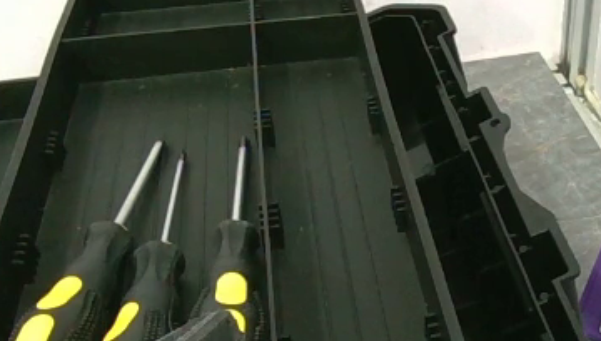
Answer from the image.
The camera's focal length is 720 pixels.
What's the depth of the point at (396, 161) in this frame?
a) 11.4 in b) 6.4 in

a

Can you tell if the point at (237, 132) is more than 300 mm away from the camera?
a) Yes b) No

a

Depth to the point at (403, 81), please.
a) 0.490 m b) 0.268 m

a

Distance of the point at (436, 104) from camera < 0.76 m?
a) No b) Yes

b

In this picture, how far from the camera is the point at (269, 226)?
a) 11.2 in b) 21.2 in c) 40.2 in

a

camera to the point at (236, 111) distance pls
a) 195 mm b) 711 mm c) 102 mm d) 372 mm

d

